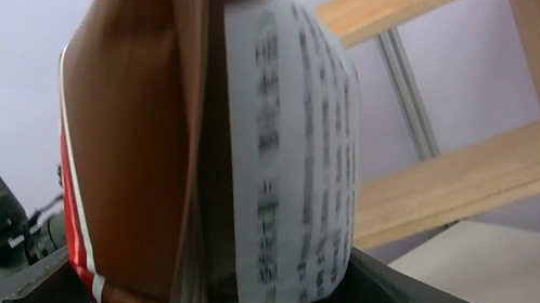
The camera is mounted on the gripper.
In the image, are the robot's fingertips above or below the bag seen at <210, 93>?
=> below
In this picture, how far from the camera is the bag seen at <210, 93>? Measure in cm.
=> 8.3
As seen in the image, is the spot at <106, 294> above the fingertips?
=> no
